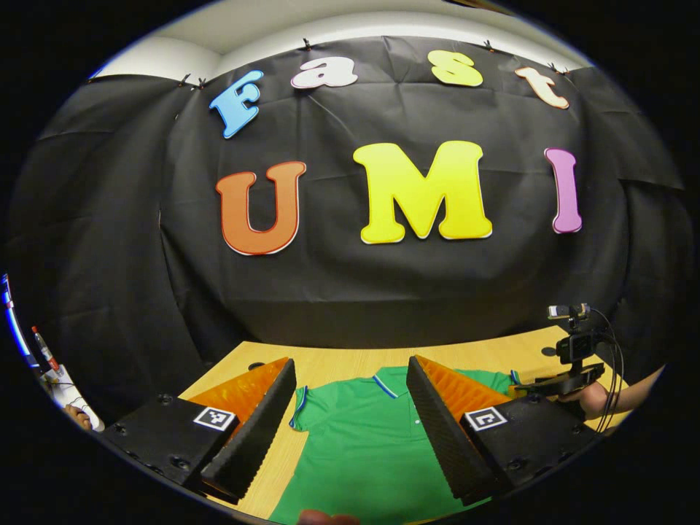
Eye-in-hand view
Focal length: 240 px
Operator: Of the two, the spot at pixel (380, 436) and the black cloth back wall at (359, 292), which one is farther back?
Robot: The black cloth back wall at (359, 292).
Operator: What is the depth value of the light wooden table at (345, 361)? Give it in centimetres.
Robot: 55.9 cm or so.
Operator: Give me the range from the camera to the spot at pixel (322, 294). Give it in centimetres.
Robot: Maybe 61.0 cm.
